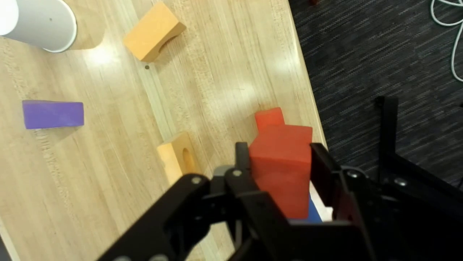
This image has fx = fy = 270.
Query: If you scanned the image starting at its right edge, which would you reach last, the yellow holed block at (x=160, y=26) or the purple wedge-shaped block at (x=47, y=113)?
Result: The purple wedge-shaped block
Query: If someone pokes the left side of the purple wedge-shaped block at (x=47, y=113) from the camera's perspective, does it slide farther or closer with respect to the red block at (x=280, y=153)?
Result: Closer
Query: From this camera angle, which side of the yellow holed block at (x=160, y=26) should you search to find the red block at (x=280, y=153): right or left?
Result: Right
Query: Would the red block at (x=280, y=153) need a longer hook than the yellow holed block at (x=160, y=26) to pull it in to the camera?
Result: No
